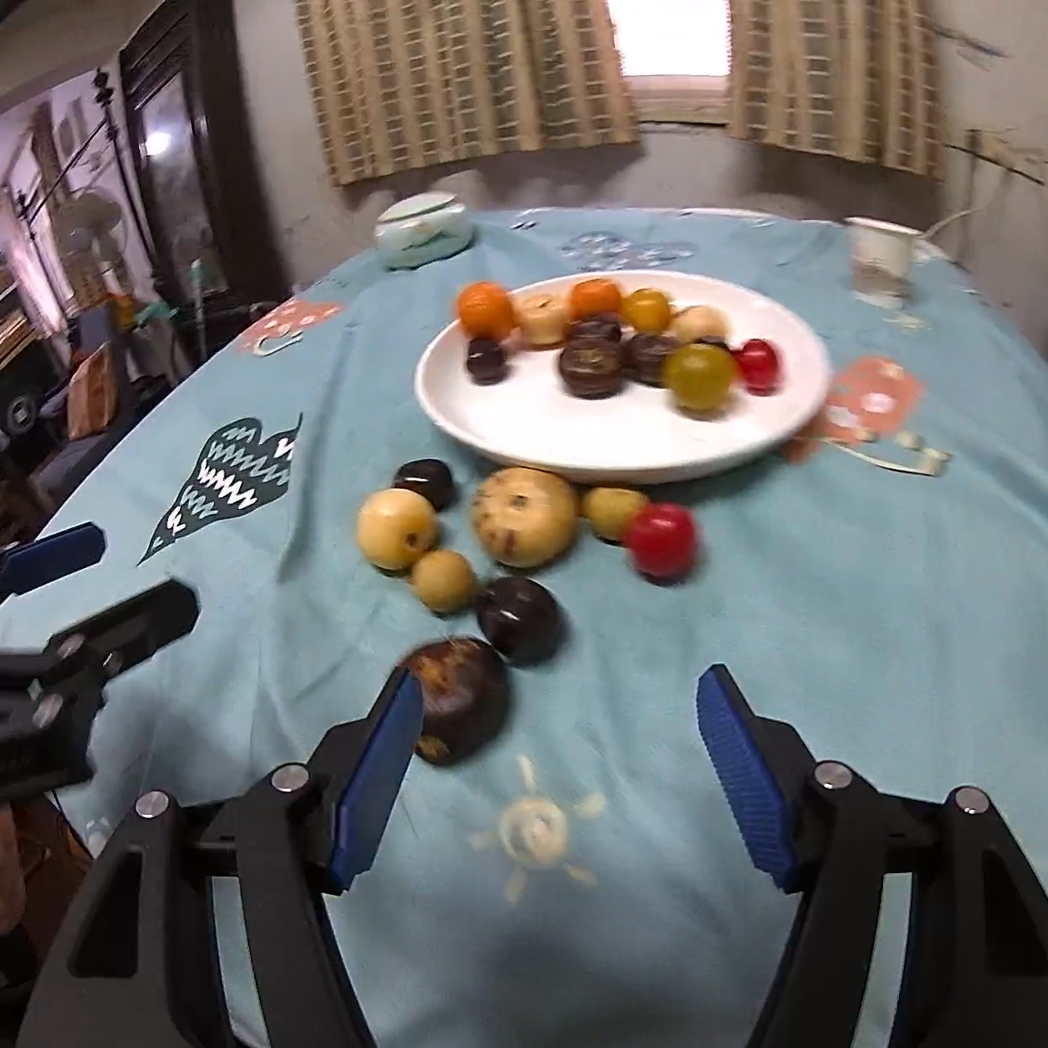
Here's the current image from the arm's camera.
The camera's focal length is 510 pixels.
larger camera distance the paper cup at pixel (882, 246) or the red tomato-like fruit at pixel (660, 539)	paper cup
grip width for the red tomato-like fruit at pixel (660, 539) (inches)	1.2
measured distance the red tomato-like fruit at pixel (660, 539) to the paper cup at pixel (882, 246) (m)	0.390
